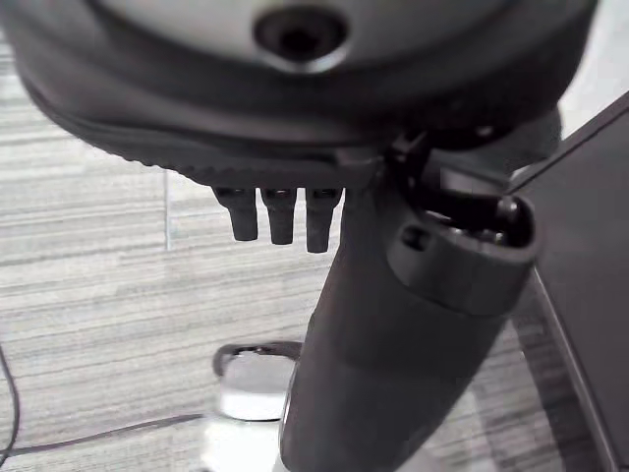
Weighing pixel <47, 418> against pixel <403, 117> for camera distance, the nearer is pixel <403, 117>.
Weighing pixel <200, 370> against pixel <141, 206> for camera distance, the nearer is pixel <200, 370>.
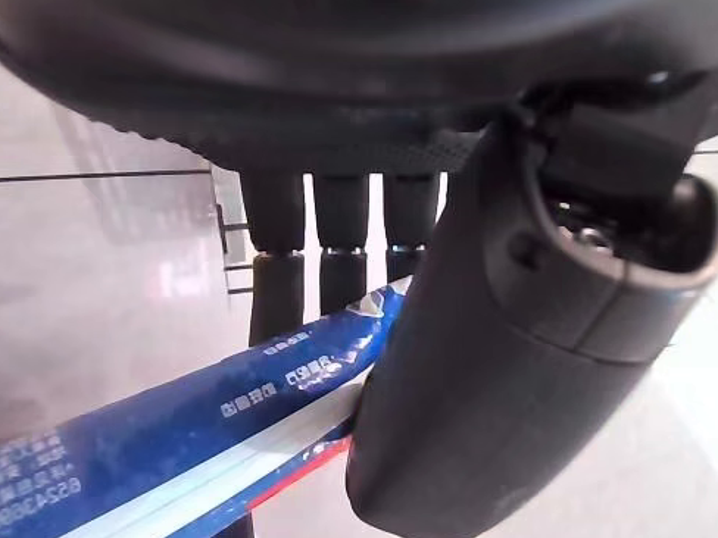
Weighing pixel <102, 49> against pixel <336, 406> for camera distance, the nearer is pixel <102, 49>.
